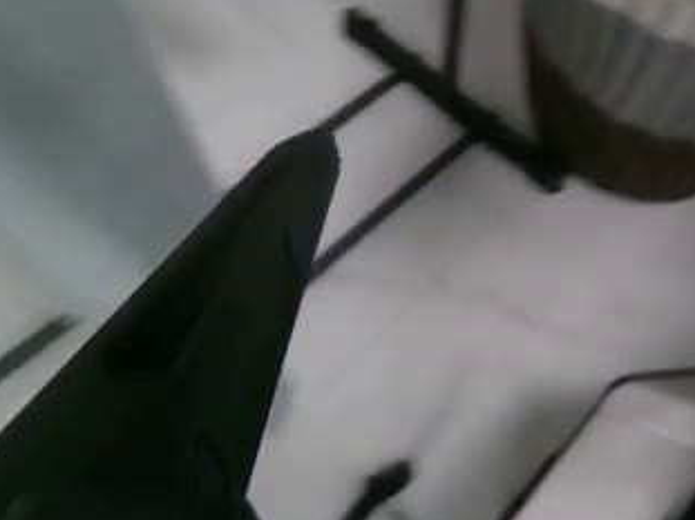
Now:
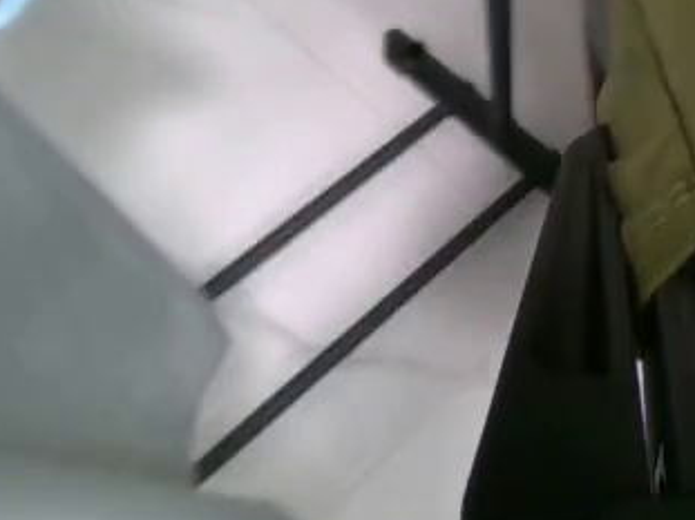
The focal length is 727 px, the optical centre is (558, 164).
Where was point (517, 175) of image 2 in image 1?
[461, 131]
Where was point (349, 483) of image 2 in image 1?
[329, 373]
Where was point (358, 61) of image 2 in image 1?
[318, 33]
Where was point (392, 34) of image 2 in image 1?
[348, 12]
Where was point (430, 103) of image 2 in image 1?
[383, 72]
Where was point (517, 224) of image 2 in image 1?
[459, 175]
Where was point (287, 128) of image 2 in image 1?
[257, 89]
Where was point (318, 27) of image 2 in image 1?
[280, 4]
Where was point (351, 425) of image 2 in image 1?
[328, 329]
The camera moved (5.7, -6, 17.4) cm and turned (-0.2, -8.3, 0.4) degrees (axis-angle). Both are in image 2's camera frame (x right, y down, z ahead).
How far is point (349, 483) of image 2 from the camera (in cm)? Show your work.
Same point in image 1: (329, 373)
Lens distortion: small
With the camera's turn undone = (329, 373) rotated by (0.2, 8.3, -0.4) degrees = (442, 364)
Parallax in y = 364 - 483 = -119 px
Pixels from centre = 364 - 164 = 200 px
Depth = (focal length × move down - pixels from centre × move ahead) / parallax = (727 × (-6) - 200 × 17.4) / (-119) = (-4362 - 3480) / (-119) = -7842 / (-119) = 65.9 cm
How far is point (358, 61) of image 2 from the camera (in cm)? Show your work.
Same point in image 1: (318, 33)
Lens distortion: small
With the camera's turn undone = (318, 33) rotated by (0.2, 8.3, -0.4) degrees = (429, 36)
Parallax in x = 429 - 358 = 71 px
Pixels from centre = 429 - 558 = -129 px
Depth = (focal length × move right - pixels from centre × move ahead) / parallax = (727 × 5.7 - (-129) × 17.4) / 71 = (4143.9 - (-2244.6)) / 71 = 6388.5 / 71 = 90.0 cm
